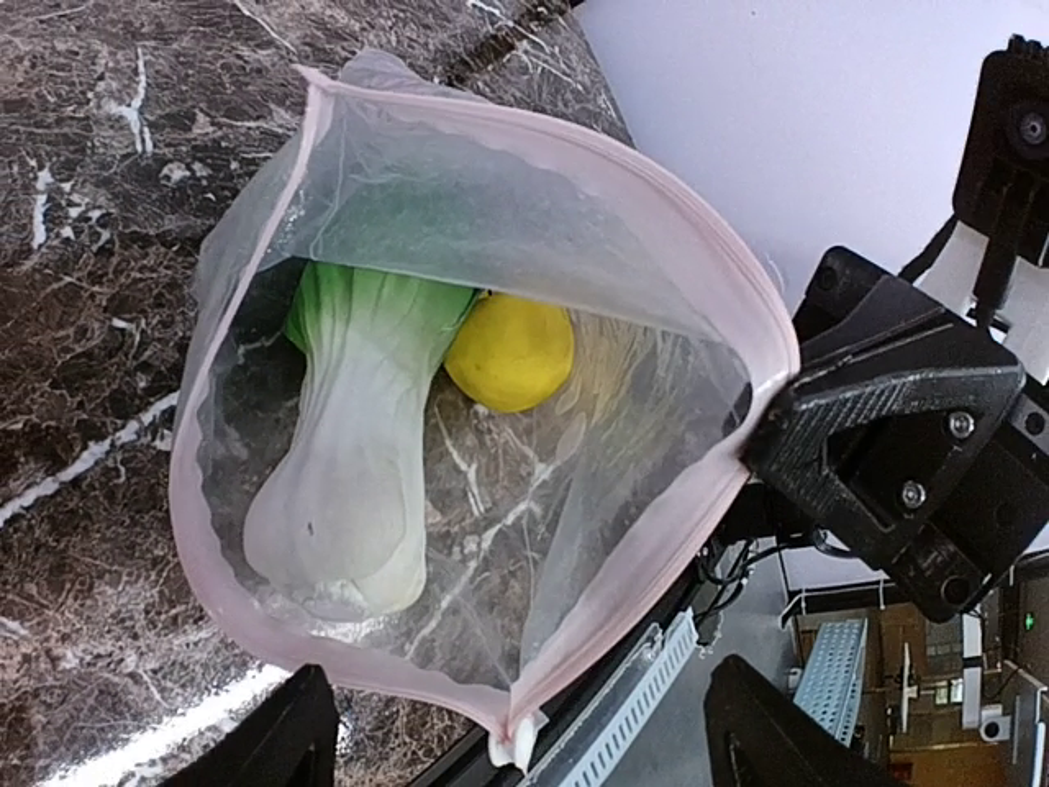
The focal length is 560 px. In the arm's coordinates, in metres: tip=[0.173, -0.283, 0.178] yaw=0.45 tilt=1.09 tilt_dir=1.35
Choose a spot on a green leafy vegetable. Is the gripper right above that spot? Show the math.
Green leafy vegetable: at (336, 520)
Going straight down, the gripper lands at: (309, 652)
Gap right in the picture ≈ 0.000 m
Gap up in the picture ≈ 0.038 m
Picture right, in the arm's axes = (cos(yaw), sin(yaw)) = (cos(0.45), sin(0.45)) = (0.900, 0.435)
Picture up, in the arm's axes = (-sin(yaw), cos(yaw)) = (-0.435, 0.900)
Move = gap right × picture right + gap up × picture up = 0.000 × (0.900, 0.435) + 0.038 × (-0.435, 0.900) = (-0.017, 0.034) m
Goal = tip + move = (0.173, -0.283) + (-0.017, 0.034) = (0.156, -0.249) m
Distance to move = √((-0.017)² + 0.034²) = 0.038 m
Lined up (within 0.02 m)? 0.038 ≥ 0.02, so no
